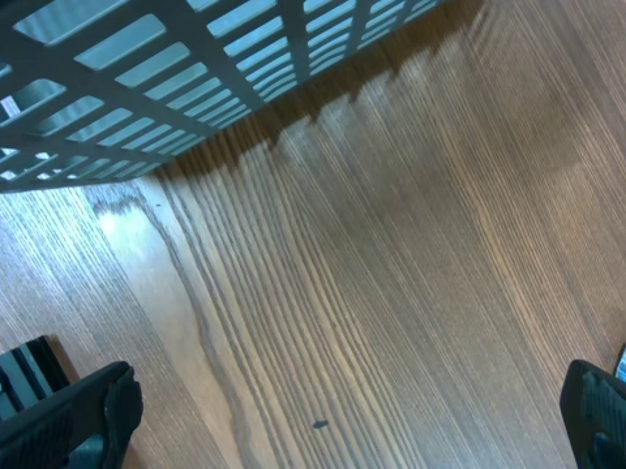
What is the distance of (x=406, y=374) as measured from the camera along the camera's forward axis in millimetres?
343

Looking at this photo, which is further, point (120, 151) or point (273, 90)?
point (273, 90)

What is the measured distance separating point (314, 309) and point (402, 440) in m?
0.133

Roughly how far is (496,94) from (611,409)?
30.9cm

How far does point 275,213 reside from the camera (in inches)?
13.59

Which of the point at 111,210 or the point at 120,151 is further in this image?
the point at 111,210

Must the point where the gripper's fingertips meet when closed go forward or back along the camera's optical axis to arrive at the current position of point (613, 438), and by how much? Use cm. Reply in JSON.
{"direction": "back", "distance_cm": 2.2}

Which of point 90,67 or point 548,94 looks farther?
point 548,94

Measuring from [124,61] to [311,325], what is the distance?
9.82 inches

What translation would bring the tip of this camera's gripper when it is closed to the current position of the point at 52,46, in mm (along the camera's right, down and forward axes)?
(-75, -83, 21)

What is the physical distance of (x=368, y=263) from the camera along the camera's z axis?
34.1 centimetres

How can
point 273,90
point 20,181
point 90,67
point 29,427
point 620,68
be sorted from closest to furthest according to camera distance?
point 29,427 → point 90,67 → point 20,181 → point 273,90 → point 620,68

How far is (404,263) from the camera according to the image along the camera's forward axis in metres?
0.339

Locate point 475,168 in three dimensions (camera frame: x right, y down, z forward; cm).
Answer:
(13.1, -5.3, 33.2)

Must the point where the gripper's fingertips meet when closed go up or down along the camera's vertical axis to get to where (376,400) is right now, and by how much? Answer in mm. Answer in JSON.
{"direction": "down", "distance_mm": 103}

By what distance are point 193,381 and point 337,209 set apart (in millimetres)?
184

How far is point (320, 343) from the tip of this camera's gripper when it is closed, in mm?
258

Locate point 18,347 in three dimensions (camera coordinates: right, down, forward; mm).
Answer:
(-228, 88, 349)

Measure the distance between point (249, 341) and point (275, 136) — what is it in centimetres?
16.8

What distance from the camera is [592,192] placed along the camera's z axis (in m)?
0.326

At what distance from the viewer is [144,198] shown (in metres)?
0.353

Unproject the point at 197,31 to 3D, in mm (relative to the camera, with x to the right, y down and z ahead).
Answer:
(-39, -68, 146)

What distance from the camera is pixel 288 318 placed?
1.141 feet

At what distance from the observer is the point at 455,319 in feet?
1.108

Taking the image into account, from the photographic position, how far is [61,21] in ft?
1.126

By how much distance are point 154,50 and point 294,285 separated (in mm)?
230

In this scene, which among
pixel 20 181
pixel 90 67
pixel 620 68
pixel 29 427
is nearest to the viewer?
pixel 29 427
